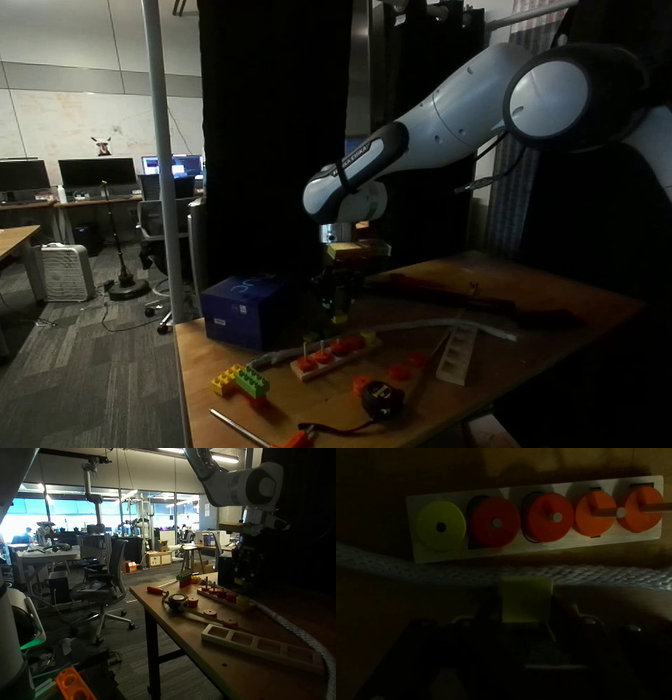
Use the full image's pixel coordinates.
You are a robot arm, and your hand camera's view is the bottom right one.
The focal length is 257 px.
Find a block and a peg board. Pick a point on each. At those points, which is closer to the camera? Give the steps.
Block: pixel (526, 600), depth ~ 15.9 cm
Peg board: pixel (423, 554), depth ~ 20.8 cm
Comparison: 15.9 < 20.8
Closer: block
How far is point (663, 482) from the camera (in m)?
0.229
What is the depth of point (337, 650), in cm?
22.7
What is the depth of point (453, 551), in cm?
20.9
